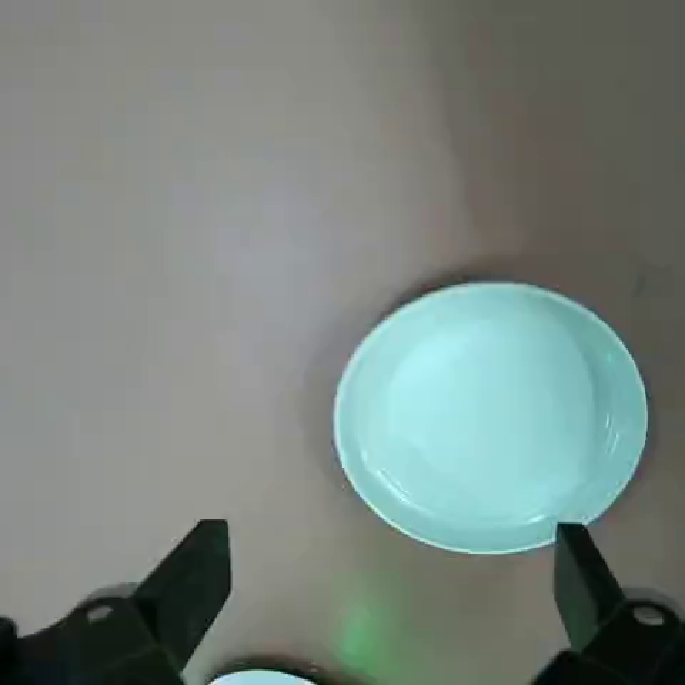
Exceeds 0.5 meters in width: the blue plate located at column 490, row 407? No.
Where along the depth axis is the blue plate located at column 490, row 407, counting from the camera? 358 millimeters.
